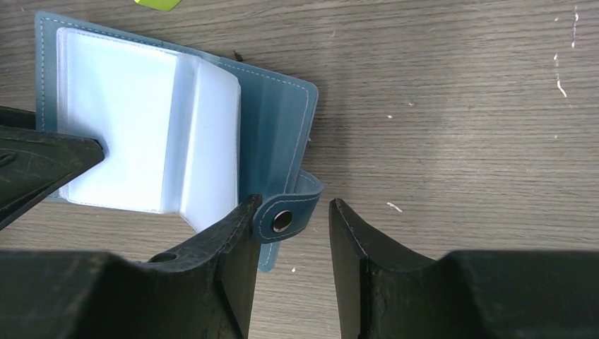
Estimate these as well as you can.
Seen from the camera, point column 8, row 243 lies at a depth of 24.9 centimeters.
The depth of point column 56, row 222 is 23.2 centimeters.
The distance from the camera to point column 82, row 81 is 15.6 centimeters.
The Euclidean distance from point column 423, row 115 to point column 119, row 42 measures 16.0 centimeters.
Out of point column 183, row 221 and point column 119, row 42, closest to the camera is point column 119, row 42.
Going straight from point column 183, row 221 to point column 56, row 222 covers 11.1 centimeters.
The scene depth at point column 423, row 115 is 15.7 centimeters.
